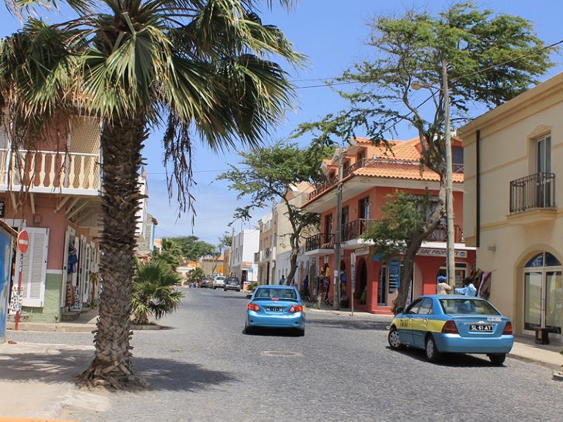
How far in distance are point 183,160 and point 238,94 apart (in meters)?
1.36

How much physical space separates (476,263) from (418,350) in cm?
875

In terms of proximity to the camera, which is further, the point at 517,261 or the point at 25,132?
the point at 517,261

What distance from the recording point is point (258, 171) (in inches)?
1951

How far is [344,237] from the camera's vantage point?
4143 cm

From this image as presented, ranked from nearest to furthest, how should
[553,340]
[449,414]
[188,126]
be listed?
[449,414] < [188,126] < [553,340]

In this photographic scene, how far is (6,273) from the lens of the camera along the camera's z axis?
13738 millimetres

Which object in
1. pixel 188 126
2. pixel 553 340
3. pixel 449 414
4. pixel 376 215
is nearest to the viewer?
pixel 449 414

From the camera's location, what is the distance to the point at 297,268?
5924 centimetres

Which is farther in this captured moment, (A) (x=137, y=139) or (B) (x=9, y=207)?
(B) (x=9, y=207)

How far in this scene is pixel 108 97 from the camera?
330 inches

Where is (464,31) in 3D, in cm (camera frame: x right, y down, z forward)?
(653, -641, 2429)

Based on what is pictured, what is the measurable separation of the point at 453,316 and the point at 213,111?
7197 mm

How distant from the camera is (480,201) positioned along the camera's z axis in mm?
24054

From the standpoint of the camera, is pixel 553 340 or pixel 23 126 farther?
pixel 553 340

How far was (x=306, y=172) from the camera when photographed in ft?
162

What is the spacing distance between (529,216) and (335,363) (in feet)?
29.7

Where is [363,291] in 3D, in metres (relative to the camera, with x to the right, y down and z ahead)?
(4.79, 4.67, 39.70)

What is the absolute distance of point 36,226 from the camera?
65.7 ft

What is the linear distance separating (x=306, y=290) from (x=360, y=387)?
3998 centimetres

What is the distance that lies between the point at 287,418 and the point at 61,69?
5.35 metres

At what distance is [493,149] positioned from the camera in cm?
2313

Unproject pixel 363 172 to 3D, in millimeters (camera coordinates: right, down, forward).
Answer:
(4346, -2045, 35988)
